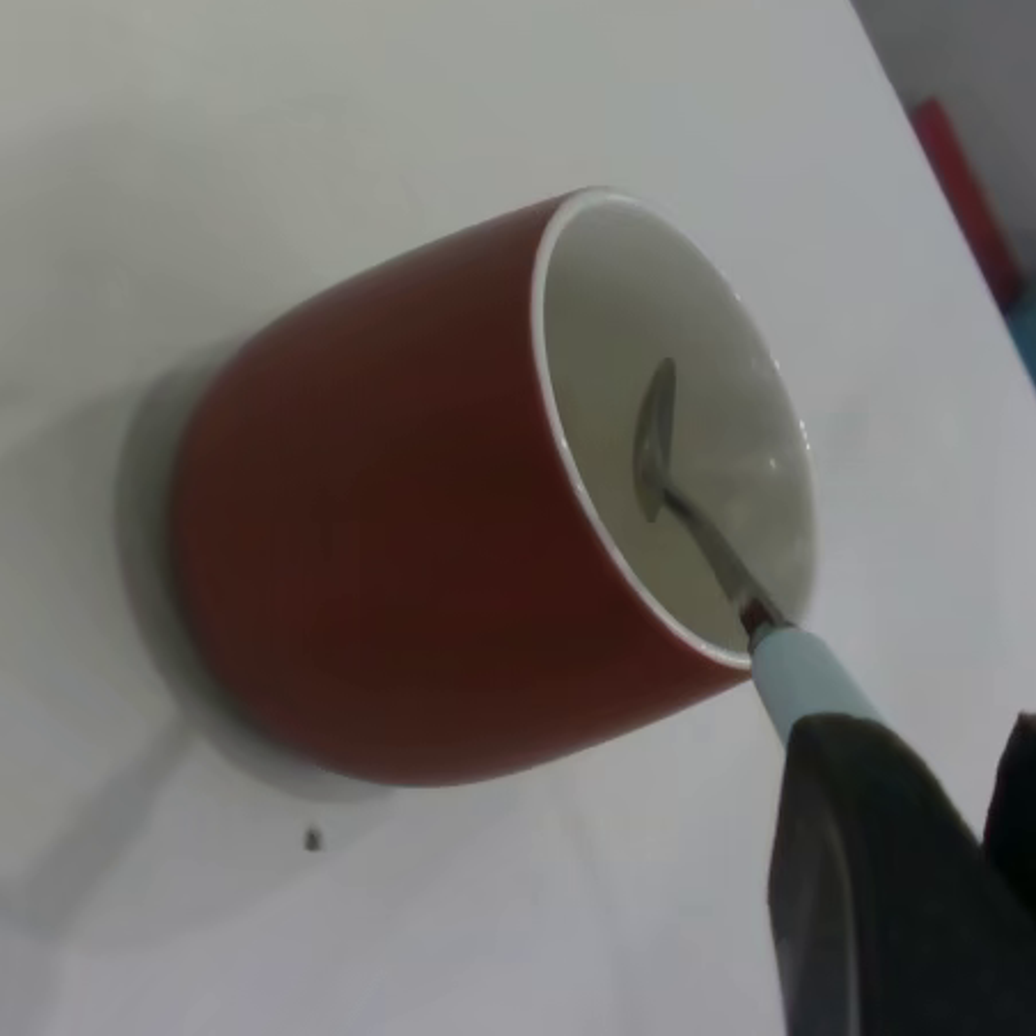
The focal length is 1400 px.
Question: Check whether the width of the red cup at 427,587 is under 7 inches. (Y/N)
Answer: Y

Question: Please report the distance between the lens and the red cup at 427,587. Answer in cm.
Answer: 21.5 centimeters

